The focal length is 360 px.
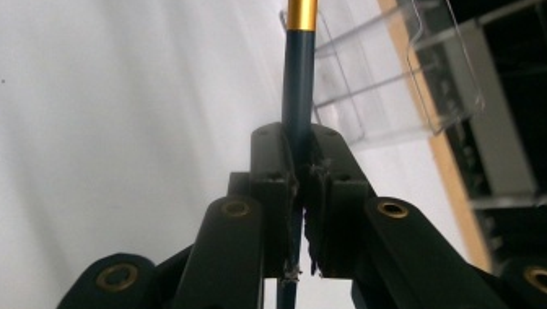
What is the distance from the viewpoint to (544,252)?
198.5 cm

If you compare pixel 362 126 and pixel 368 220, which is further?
pixel 362 126

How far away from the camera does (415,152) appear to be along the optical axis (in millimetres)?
391

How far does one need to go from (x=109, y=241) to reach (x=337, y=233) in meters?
0.134

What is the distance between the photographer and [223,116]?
229mm

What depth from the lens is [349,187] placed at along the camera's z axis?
76mm

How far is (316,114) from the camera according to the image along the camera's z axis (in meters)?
0.288

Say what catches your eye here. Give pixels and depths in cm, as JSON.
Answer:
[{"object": "organizer", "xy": [394, 65], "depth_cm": 23.1}]

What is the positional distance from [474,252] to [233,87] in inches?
14.68

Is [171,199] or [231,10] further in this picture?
[231,10]

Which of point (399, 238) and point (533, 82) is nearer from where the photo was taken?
point (399, 238)

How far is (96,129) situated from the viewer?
0.572 feet

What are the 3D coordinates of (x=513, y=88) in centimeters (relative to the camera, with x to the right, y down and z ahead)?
(110.0, -30.5, 165.1)

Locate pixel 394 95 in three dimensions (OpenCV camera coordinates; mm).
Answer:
(81, -40, 238)

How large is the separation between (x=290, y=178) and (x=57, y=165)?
0.131 metres

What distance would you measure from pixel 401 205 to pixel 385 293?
1.7cm

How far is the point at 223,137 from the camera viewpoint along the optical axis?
22.6 cm

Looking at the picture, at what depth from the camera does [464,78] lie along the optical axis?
258 millimetres
